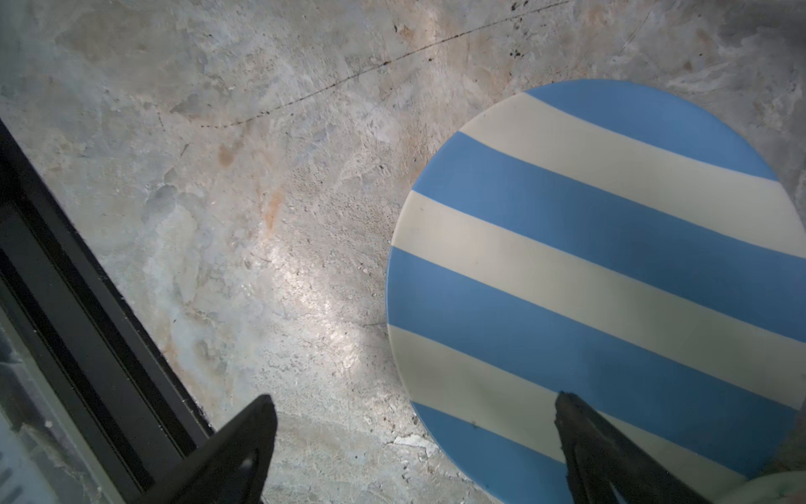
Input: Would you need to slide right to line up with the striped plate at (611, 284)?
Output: yes
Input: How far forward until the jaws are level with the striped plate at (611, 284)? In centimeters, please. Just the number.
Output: 6.1
